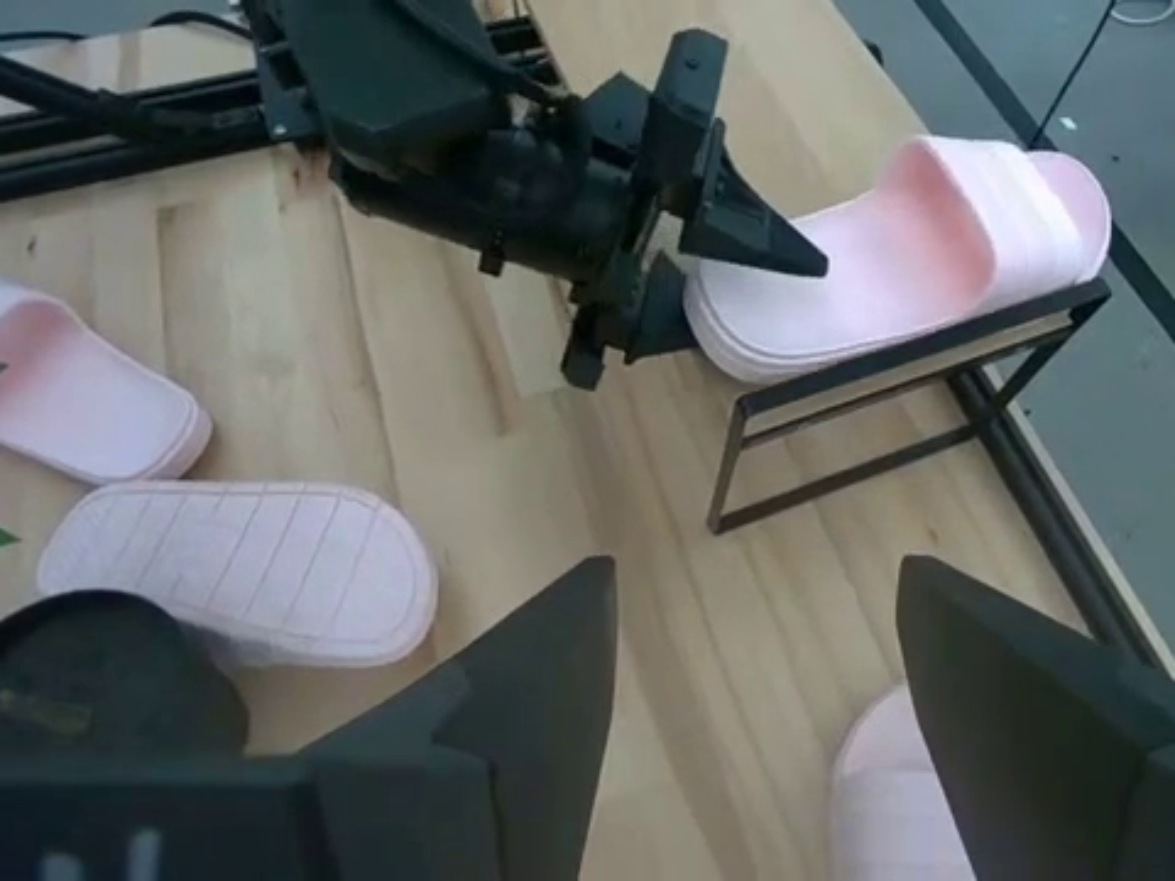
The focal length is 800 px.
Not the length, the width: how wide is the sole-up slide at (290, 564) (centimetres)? 10.2 cm
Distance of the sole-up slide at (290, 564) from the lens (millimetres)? 426 mm
